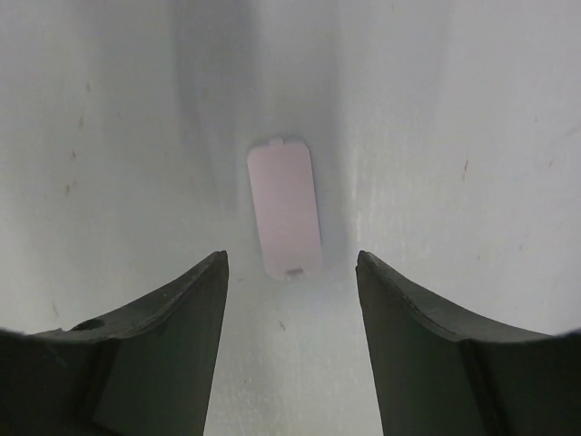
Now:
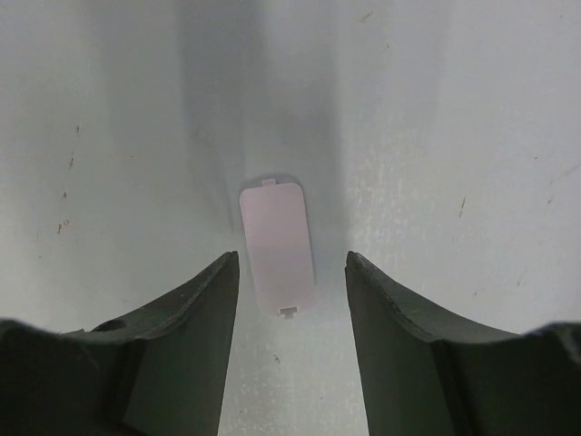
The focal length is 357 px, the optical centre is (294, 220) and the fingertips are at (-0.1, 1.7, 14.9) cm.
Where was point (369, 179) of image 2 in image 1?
[375, 140]
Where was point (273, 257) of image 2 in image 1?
[279, 218]
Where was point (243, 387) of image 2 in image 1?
[248, 355]
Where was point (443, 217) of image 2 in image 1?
[446, 180]
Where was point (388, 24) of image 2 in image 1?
out of view
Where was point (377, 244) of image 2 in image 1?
[382, 206]
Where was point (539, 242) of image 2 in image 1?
[540, 205]
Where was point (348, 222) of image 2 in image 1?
[353, 183]
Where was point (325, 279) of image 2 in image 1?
[331, 241]
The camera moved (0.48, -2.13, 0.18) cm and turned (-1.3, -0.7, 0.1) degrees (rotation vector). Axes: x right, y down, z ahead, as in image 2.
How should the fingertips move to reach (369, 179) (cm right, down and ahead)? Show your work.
Same point in image 1: (375, 140)
Lens distortion: small
Corrected for the turn = (375, 140) rotated by (1.3, 0.7, -0.1) degrees = (380, 131)
Shift in y = 131 - 179 = -48 px
Pixels from centre = 131 - 220 = -89 px
Depth = (focal length · move down - pixels from centre · move ahead) / shift = (357 · (-2.13) - (-89) · 0.18) / (-48) = (-760.41 - (-16.02)) / (-48) = -744.39 / (-48) = 15.5 cm
Right of the camera = (x - centre x) · depth / focal length = (369 - 294) · 15.5 / 357 = 3.3 cm
Down from the camera = (y - centre y) · depth / focal length = (179 - 220) · 15.5 / 357 = -1.8 cm
From the fingertips = (right, down, depth) - fingertips = (3.3, -1.8, 15.5) - (-0.1, 1.7, 14.9) = (3.4, -3.5, 0.6) cm
Between the fingers? no
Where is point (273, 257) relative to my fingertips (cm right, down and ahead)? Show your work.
Same point in image 1: (279, 218)
Lens distortion: small
Corrected for the turn = (279, 218) rotated by (1.3, 0.7, -0.1) degrees = (283, 210)
Shift in y = 210 - 257 = -47 px
Pixels from centre = 210 - 220 = -10 px
Depth = (focal length · move down - pixels from centre · move ahead) / shift = (357 · (-2.13) - (-10) · 0.18) / (-47) = (-760.41 - (-1.8)) / (-47) = -758.61 / (-47) = 16.1 cm
Right of the camera = (x - centre x) · depth / focal length = (273 - 294) · 16.1 / 357 = -0.9 cm
Down from the camera = (y - centre y) · depth / focal length = (257 - 220) · 16.1 / 357 = 1.7 cm
From the fingertips = (right, down, depth) - fingertips = (-0.9, 1.7, 16.1) - (-0.1, 1.7, 14.9) = (-0.8, 0.0, 1.2) cm
Between the fingers? maybe
